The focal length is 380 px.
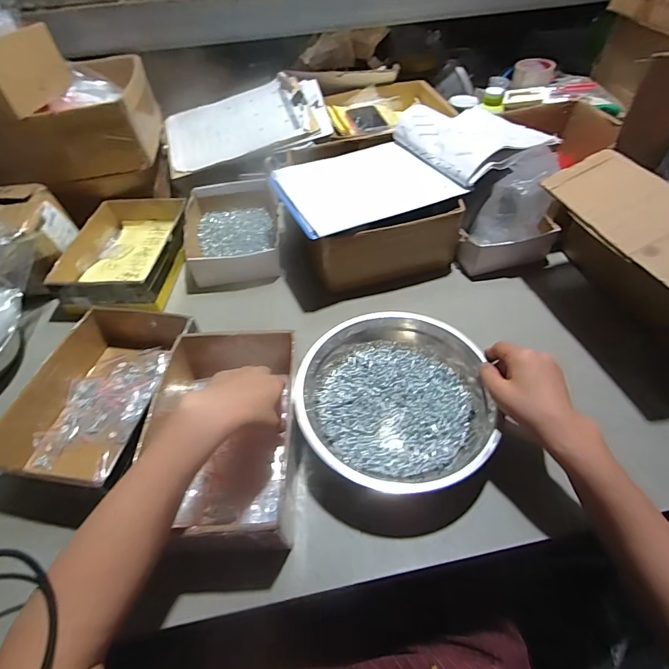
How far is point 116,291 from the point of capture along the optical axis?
62.3cm

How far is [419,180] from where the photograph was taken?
2.192 ft

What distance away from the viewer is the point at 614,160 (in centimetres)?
55.3

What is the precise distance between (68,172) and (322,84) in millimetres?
570

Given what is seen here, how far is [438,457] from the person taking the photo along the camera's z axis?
18.37 inches

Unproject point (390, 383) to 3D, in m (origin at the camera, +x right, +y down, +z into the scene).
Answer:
(0.078, 0.068, 0.531)

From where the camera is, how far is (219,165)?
79.2 centimetres

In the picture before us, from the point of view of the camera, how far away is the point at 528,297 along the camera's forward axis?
0.64 meters

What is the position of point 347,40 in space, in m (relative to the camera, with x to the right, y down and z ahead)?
(0.029, -0.679, 0.880)

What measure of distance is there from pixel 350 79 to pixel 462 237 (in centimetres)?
52.8

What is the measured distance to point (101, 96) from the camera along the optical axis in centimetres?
75.4

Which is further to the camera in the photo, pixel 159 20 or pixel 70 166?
pixel 159 20

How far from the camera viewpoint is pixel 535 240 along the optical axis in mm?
653

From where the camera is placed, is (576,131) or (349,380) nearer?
(349,380)

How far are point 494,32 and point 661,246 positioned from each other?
1.10 m

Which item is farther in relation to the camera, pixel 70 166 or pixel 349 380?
pixel 70 166

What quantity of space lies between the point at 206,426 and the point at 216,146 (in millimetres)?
677

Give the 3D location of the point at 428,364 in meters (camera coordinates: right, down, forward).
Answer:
(0.136, 0.043, 0.552)

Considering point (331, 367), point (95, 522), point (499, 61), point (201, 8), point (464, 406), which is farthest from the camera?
point (499, 61)

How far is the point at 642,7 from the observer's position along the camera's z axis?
754 millimetres

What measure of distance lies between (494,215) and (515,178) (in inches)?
2.61

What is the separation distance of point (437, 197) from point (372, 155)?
191 millimetres

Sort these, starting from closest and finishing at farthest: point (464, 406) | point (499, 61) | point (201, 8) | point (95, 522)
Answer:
1. point (95, 522)
2. point (464, 406)
3. point (201, 8)
4. point (499, 61)
